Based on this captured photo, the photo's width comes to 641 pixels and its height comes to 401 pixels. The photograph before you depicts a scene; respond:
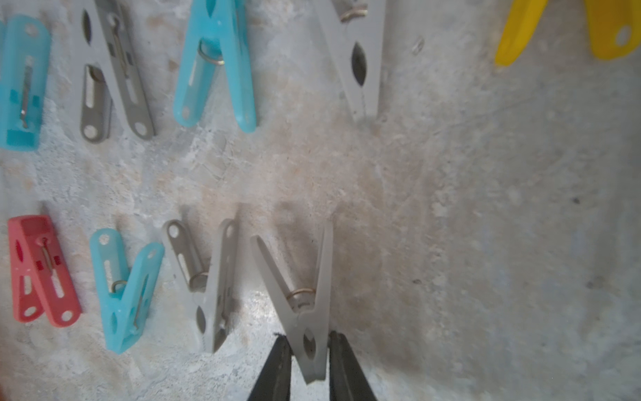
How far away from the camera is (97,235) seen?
0.10 meters

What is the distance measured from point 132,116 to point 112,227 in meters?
0.06

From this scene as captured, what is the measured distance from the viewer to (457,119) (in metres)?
0.08

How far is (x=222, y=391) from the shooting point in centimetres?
11.5

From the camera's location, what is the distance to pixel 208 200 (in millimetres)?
103

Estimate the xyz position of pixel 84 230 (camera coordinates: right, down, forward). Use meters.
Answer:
(-0.125, 0.015, 0.118)

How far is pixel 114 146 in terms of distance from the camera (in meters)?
0.11

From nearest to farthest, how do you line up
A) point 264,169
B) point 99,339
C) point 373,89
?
point 373,89 → point 264,169 → point 99,339

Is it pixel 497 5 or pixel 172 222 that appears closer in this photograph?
pixel 497 5

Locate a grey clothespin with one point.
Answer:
(304, 307)

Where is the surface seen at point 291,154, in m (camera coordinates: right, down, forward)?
(-0.012, -0.017, 0.094)

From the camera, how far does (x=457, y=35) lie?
8.0 cm

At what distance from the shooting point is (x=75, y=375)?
132 mm

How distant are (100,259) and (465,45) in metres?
0.17

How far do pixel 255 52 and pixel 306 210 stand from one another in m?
0.06

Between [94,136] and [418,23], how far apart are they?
0.14m

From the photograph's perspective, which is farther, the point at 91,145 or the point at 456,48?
the point at 91,145

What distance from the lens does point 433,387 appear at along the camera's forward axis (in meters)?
0.10
